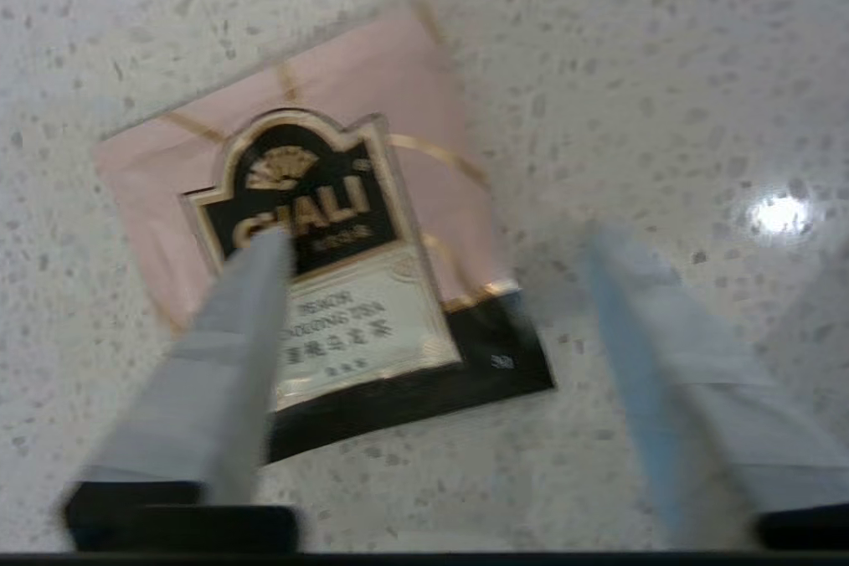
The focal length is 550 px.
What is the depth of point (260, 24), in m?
0.12
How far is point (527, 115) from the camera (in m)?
0.12
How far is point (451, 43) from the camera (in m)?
0.12
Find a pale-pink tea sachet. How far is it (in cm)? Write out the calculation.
Position in the image: (351, 84)
Edges: (256, 70), (402, 423)
Span in the image = √((402 - 256)² + (423 - 70)²) = 382 px
Physical span ≈ 8.7 cm
Distance = focal length · physical span / span in the image = 550 · 8.7 / 382 = 12.5 cm
